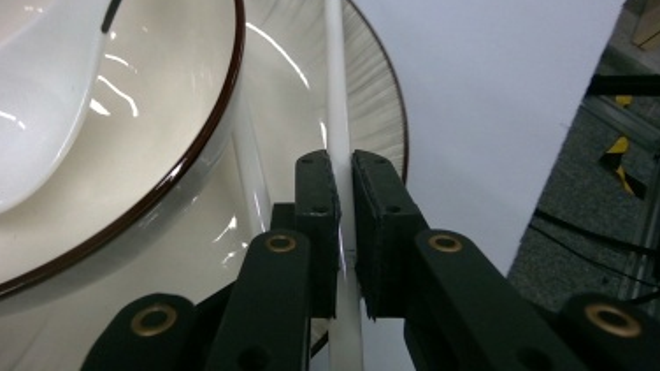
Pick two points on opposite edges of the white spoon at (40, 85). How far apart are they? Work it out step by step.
True size: about 3.0 cm
Endpoints: (2, 44), (79, 126)
Size in pixels = sqrt((79 - 2)^2 + (126 - 44)^2) = 112 px
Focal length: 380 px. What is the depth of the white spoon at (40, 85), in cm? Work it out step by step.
Distance from the camera = focal length * true size / size in pixels = 380 * 3.0 / 112 = 10.2 cm
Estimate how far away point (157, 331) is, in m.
0.053
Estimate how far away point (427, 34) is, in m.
0.185
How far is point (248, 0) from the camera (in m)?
0.159
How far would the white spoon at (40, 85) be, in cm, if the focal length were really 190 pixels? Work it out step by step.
Distance from the camera = focal length * true size / size in pixels = 190 * 3.0 / 112 = 5.1 cm
